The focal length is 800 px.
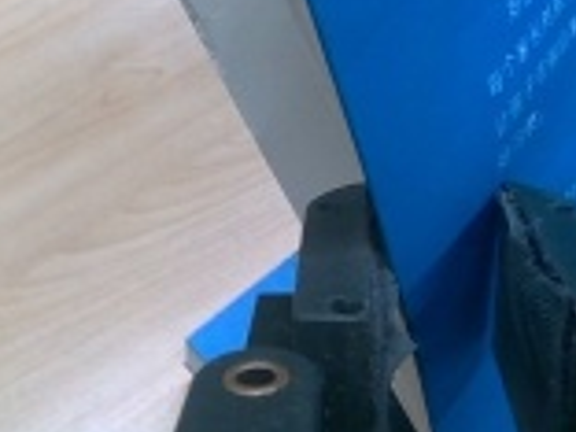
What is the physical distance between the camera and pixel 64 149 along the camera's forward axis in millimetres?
349

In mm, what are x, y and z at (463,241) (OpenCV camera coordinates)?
(22, 3, 97)

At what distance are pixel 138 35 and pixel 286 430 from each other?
342 mm

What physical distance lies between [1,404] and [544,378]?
257 mm

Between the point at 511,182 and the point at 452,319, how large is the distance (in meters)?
0.019

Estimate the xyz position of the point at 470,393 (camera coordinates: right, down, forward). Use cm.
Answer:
(2.5, 2.4, 10.9)

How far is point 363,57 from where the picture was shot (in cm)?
8.0

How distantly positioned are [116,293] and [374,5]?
256mm

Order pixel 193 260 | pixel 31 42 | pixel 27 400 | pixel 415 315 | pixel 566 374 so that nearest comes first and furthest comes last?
1. pixel 566 374
2. pixel 415 315
3. pixel 27 400
4. pixel 193 260
5. pixel 31 42

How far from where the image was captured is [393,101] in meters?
0.084

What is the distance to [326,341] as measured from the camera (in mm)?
75

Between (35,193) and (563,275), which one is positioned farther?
(35,193)

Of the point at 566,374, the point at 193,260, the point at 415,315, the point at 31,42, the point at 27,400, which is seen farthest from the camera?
the point at 31,42

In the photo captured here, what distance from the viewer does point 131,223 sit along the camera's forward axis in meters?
0.334

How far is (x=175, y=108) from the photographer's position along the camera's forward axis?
36.4 cm

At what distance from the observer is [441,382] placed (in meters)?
0.102

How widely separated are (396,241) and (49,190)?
27.1 centimetres

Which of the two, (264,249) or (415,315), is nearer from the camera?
(415,315)

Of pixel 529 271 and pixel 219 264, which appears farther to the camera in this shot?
pixel 219 264

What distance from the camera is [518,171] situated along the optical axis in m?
0.098

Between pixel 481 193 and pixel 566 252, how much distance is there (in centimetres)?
1.6

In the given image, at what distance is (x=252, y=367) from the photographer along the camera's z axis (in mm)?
72

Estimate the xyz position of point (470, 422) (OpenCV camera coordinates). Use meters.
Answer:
(0.026, 0.029, 0.111)
